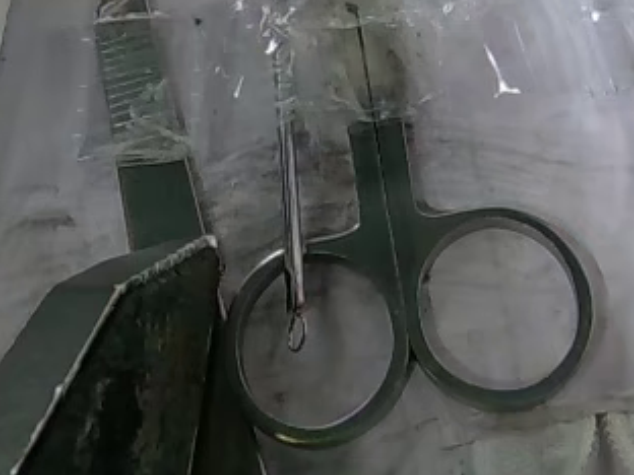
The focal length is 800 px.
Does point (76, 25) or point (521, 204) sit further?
point (76, 25)

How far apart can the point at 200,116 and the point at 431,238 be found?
1.61 inches

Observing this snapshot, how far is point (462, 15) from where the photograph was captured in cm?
12.6

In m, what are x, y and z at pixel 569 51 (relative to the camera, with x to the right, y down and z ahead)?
(0.039, -0.029, 0.118)

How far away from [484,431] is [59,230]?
2.62 inches

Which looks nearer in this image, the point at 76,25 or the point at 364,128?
the point at 364,128

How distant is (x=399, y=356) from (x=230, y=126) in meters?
0.04

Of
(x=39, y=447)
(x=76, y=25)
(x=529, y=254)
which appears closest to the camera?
(x=39, y=447)

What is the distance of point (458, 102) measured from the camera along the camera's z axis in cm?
11.7

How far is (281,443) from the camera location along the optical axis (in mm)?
98

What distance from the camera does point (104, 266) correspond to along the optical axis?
0.286 ft

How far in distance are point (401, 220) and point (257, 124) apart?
0.090 ft

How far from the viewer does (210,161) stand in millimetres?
118

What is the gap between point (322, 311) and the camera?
0.10 metres

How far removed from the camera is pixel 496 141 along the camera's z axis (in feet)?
0.37

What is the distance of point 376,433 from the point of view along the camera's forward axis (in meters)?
0.10

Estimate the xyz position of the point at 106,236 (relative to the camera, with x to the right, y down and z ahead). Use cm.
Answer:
(-2.9, 0.0, 11.7)

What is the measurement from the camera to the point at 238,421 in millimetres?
99

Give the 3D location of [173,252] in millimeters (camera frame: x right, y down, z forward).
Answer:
(-16, 2, 95)

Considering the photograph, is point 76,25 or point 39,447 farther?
point 76,25

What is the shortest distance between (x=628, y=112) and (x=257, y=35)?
6.0 centimetres

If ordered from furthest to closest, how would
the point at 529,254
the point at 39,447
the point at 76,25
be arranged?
the point at 76,25
the point at 529,254
the point at 39,447

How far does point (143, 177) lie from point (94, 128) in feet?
0.05
